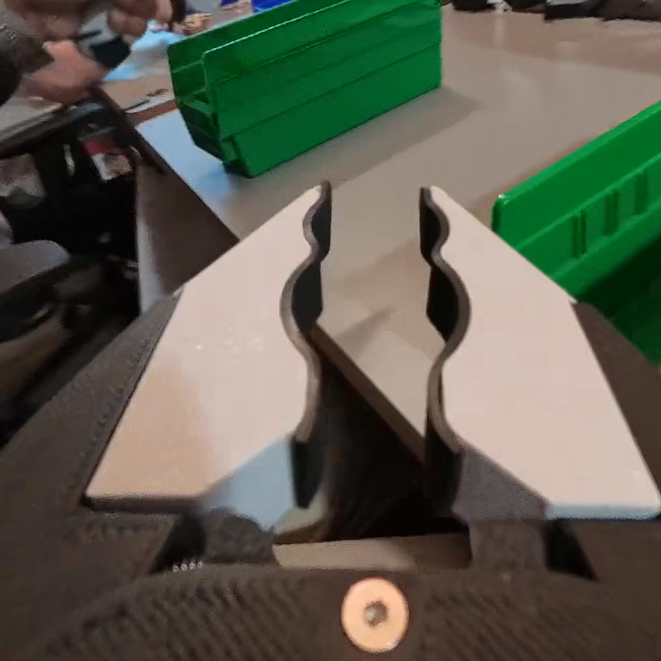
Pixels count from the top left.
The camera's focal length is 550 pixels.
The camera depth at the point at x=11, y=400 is 1569 millimeters.
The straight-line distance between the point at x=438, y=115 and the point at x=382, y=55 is 87 millimeters.
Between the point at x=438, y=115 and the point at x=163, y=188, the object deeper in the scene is the point at x=163, y=188.
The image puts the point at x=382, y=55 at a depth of 531 millimeters.
